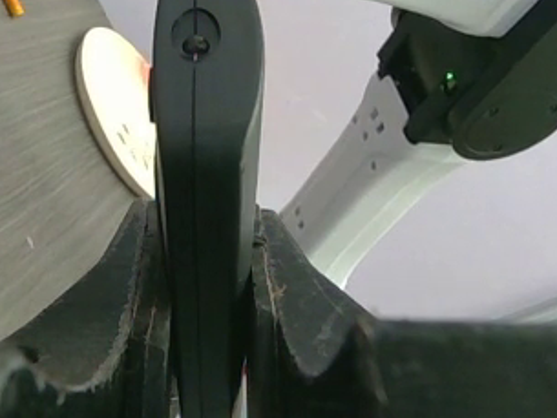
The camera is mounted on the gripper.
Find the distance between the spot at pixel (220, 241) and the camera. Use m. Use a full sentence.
The spot at pixel (220, 241) appears at a camera distance of 0.096 metres.
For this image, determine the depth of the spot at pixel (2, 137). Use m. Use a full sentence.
The z-distance from the camera to the spot at pixel (2, 137) is 0.507 metres.
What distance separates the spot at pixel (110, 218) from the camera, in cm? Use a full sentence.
The spot at pixel (110, 218) sits 61.7 centimetres from the camera.
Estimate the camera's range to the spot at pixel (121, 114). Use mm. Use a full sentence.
From the lens, the spot at pixel (121, 114) is about 701 millimetres away.
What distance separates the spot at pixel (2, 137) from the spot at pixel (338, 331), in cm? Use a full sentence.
The vector from the spot at pixel (2, 137) to the spot at pixel (338, 331) has a length of 47.8 centimetres.
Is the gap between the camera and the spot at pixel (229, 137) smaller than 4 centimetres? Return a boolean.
False
